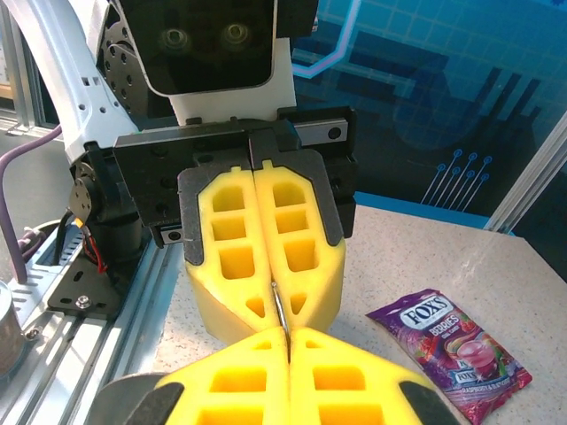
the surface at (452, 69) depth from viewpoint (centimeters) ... 63
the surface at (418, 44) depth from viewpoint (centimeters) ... 60
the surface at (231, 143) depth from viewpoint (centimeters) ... 14
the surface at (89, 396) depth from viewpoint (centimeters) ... 30
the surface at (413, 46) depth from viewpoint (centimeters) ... 60
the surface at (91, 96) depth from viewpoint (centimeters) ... 34
